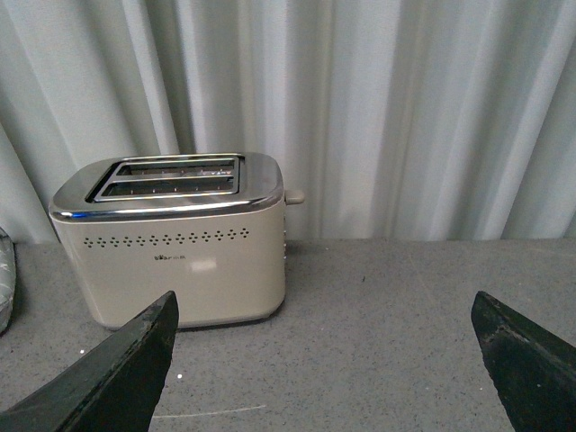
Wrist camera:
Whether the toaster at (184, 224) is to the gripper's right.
no

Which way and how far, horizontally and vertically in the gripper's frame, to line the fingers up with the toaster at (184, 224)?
11 cm to the left; 12 cm down

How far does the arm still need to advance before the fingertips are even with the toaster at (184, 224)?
~23 cm

